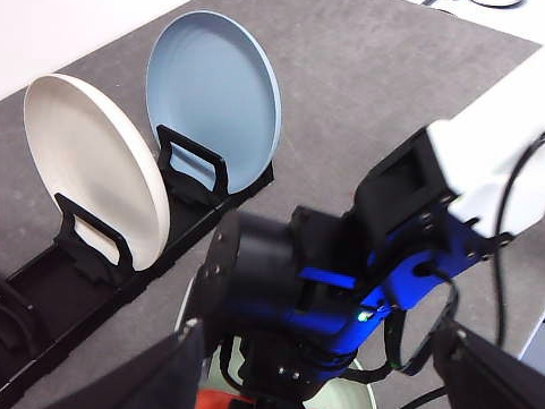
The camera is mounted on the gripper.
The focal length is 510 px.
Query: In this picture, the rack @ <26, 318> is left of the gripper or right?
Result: Left, that's it.
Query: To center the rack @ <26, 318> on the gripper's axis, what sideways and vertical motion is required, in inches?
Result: You'd move 11 inches to the left and 7 inches down.
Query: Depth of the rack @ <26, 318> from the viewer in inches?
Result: Depth: 19 inches.
